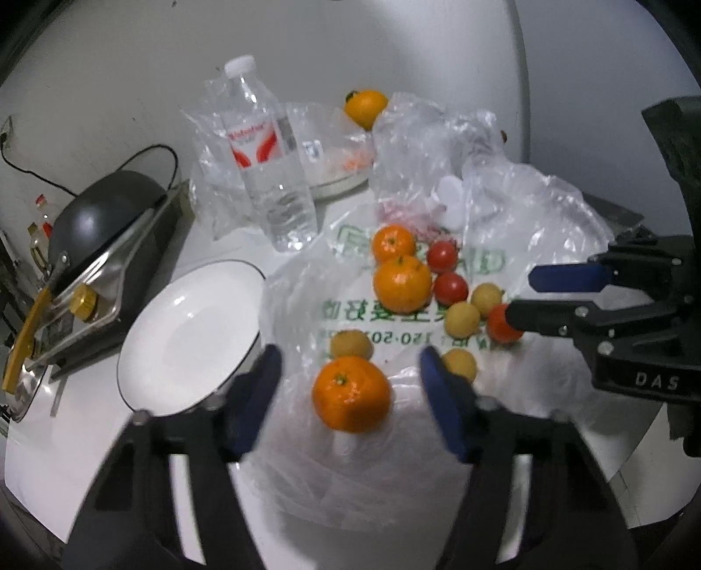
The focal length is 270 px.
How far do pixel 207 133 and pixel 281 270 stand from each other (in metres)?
0.243

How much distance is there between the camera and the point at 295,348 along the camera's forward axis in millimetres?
173

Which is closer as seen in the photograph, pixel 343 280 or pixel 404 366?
pixel 404 366

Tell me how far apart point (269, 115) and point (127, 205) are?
0.312 metres

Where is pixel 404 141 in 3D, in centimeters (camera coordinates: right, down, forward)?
(5.7, -14.3, 24.0)

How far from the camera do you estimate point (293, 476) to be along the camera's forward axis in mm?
123

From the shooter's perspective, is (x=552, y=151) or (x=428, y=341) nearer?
(x=428, y=341)

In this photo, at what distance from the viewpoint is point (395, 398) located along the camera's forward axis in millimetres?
155

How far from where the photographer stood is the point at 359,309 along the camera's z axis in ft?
0.721

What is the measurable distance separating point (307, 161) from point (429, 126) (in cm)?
18.6

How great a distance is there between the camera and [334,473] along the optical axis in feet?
0.403

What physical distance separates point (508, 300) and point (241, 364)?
20.3cm

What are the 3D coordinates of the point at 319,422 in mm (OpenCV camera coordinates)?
(-18, 87, 151)

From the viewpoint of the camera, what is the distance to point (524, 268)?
0.650 feet

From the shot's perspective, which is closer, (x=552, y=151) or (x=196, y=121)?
(x=196, y=121)

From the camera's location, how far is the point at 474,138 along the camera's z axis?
0.215 m

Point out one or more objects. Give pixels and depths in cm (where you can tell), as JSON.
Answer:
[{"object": "flattened plastic bag", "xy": [351, 307], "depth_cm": 22.3}, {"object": "black wok", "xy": [101, 219]}, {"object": "orange", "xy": [366, 105], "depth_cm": 43.8}, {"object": "white plate", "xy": [189, 333], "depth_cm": 23.0}, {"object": "water bottle", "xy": [267, 158]}]

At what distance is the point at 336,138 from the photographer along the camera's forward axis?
35.7cm
